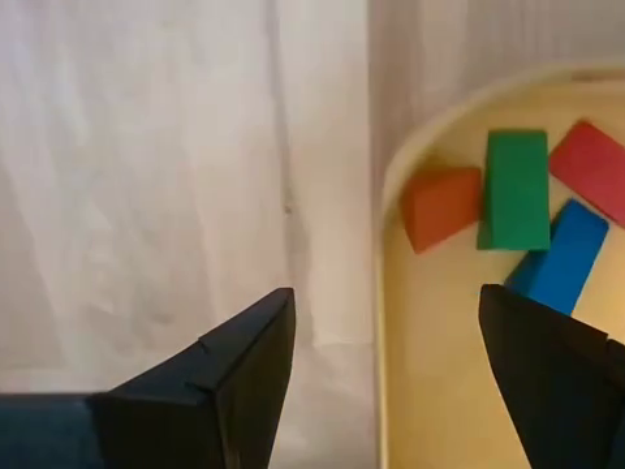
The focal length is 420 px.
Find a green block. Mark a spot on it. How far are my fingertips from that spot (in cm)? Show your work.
Where the fingertips would meet: at (385, 312), depth ≈ 11.0 cm
Green block: at (514, 229), depth ≈ 21.6 cm
Forward = object depth - fingertip depth = 21.6 - 11.0 = 10.6 cm
Right of the fingertips ≈ 7.7 cm
Down from the fingertips ≈ -2.4 cm
Total distance = √(forward² + right² + down²) = √(10.6² + 7.7² + (-2.4)²) = 13.3 cm
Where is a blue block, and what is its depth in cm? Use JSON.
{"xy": [548, 275], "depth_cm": 22.4}
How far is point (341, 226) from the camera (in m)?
0.232
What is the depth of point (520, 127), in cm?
21.7
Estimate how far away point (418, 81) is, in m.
0.208
